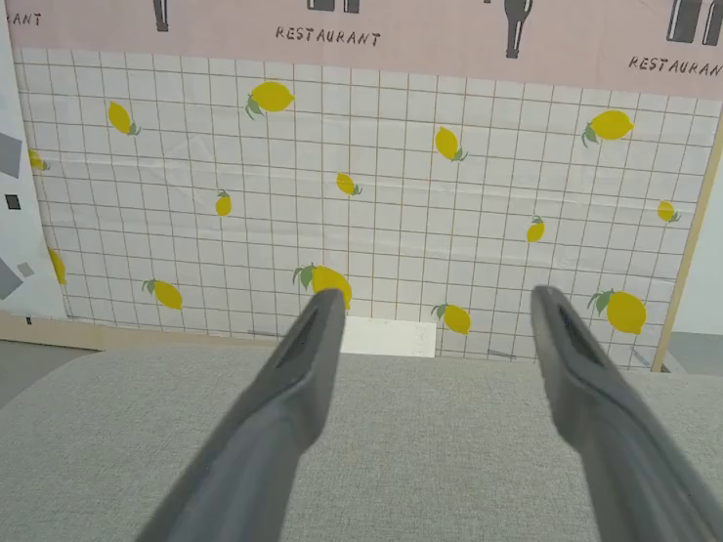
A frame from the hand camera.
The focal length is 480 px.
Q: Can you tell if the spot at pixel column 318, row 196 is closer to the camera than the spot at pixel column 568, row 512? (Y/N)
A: N
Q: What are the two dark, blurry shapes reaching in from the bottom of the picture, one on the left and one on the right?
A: They are the fingers of the gripper.
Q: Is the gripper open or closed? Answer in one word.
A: Open
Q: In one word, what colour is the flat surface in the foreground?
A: Grey
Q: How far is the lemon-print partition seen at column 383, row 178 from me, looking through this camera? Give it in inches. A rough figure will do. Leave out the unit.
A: 34
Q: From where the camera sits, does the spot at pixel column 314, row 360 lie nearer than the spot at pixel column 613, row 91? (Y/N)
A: Y
